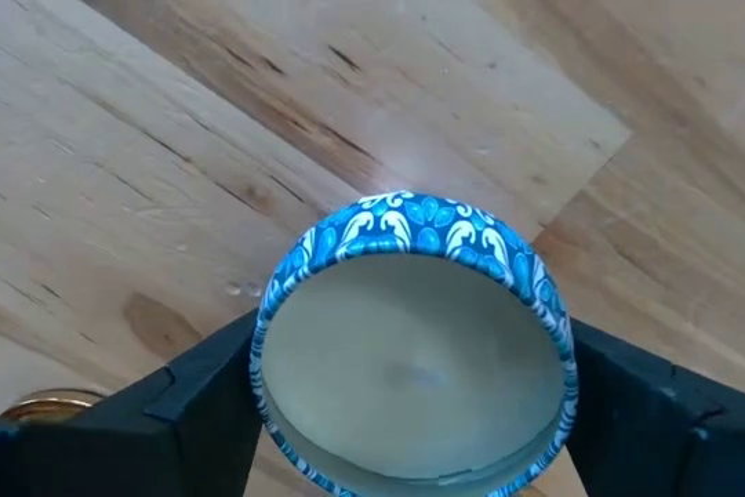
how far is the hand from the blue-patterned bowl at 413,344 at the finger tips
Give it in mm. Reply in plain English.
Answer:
The straight-line distance between the gripper tips and the blue-patterned bowl at 413,344 is 16 millimetres.
